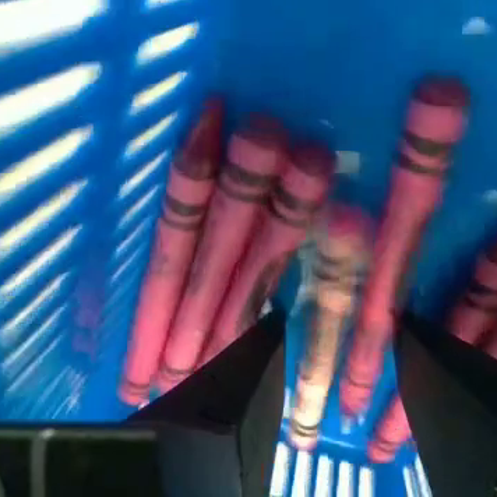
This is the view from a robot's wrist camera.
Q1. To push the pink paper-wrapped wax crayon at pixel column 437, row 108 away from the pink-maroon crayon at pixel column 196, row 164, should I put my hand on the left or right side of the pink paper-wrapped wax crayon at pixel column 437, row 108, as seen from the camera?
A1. left

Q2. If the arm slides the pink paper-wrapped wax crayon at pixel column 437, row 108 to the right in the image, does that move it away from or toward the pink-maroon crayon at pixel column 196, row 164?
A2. away from

